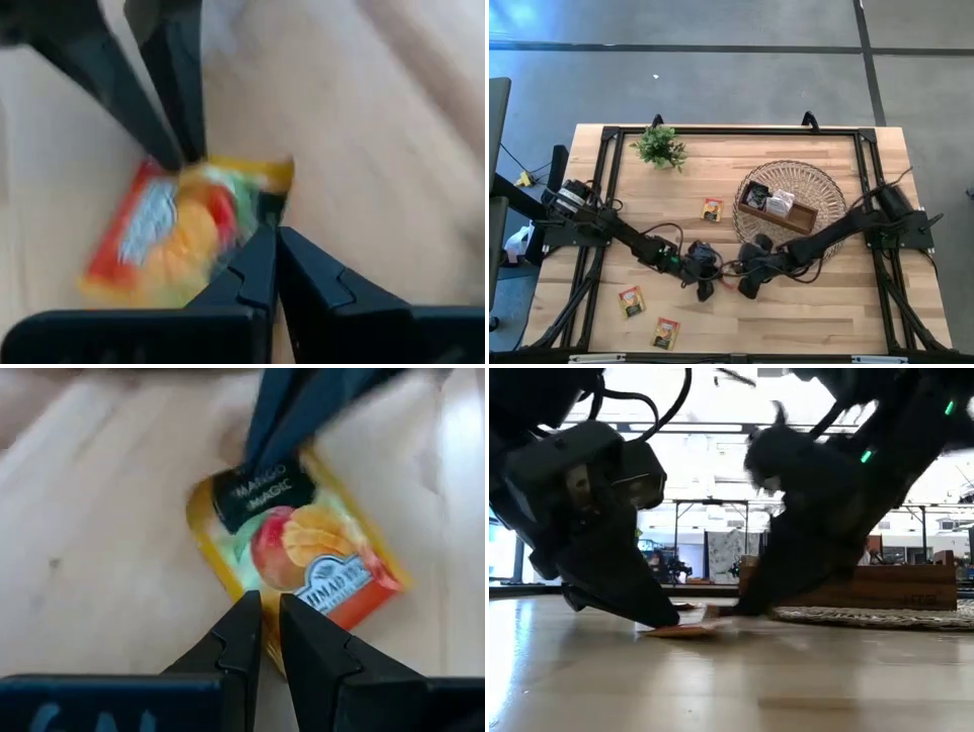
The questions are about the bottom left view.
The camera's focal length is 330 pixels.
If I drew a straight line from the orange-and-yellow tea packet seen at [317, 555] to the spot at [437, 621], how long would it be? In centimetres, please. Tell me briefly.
About 6 cm apart.
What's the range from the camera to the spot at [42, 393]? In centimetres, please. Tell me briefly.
The depth is 10 cm.
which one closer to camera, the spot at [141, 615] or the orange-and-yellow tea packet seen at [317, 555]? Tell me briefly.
It looks like the spot at [141, 615] is nearer.
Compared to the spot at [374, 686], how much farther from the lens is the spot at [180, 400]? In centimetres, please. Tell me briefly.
The spot at [180, 400] sits 8 cm further back.
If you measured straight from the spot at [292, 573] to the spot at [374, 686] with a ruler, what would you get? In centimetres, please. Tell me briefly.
Straight line: 6 cm.
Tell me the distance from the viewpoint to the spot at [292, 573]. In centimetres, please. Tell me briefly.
Approximately 11 cm.
